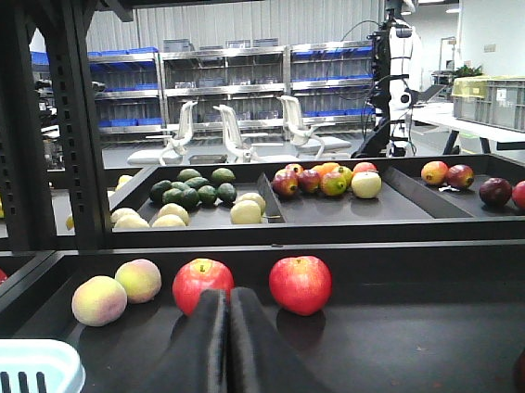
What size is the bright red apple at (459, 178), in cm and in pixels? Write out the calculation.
Actual size ≈ 7.4 cm
Endpoints: (459, 164), (459, 189)
Size in the image = 189 - 164 = 25 px
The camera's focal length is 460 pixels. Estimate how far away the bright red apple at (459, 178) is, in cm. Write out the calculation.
Depth = focal length * actual size / size in the image = 460 * 7.4 / 25 = 136.2 cm
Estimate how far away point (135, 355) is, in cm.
64.9
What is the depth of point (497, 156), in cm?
149.0
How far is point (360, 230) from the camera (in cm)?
91.6
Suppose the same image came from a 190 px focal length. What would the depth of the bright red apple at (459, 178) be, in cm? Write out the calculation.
Depth = focal length * actual size / size in the image = 190 * 7.4 / 25 = 56.2 cm
